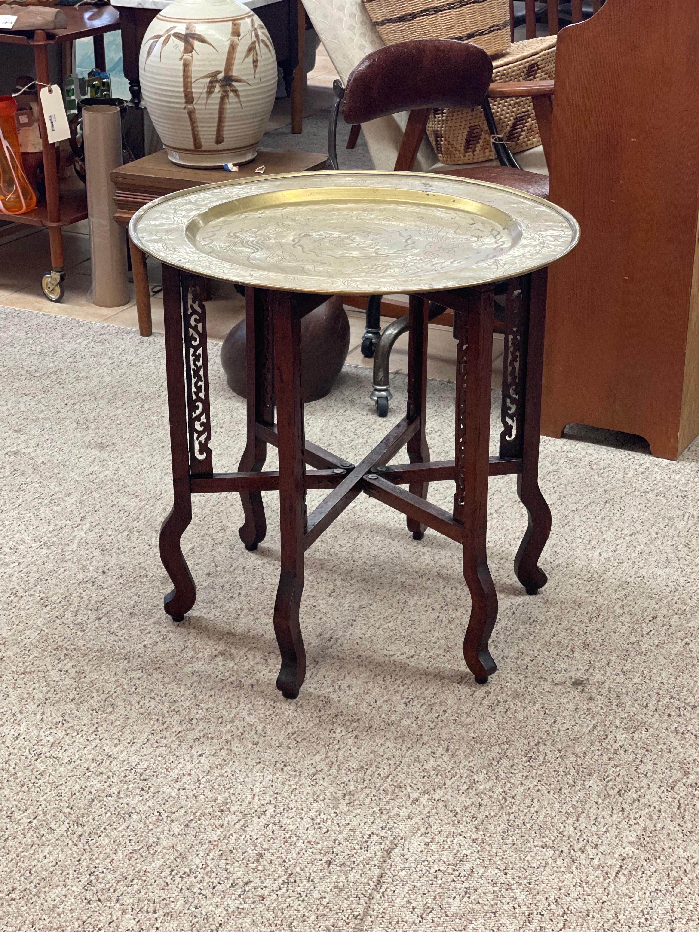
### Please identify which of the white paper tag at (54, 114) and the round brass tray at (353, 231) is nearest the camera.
The round brass tray

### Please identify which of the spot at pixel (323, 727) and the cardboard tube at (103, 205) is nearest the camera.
The spot at pixel (323, 727)

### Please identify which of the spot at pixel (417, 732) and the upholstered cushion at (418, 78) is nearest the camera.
The spot at pixel (417, 732)

